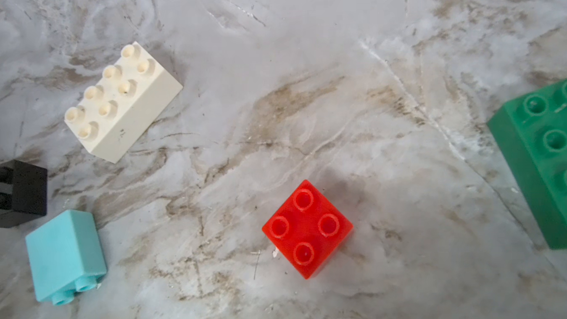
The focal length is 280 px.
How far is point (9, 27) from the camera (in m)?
0.23
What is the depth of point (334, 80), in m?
0.17
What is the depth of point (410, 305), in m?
0.13
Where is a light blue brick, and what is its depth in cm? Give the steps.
Location: (65, 253)
Edges: (54, 217), (74, 293)
Apparent size = sqrt((74 - 54)**2 + (293 - 217)**2) = 79 px
Real size ~ 4.2 cm
Distance = focal length * real size / apparent size = 280 * 4.2 / 79 = 14.9 cm
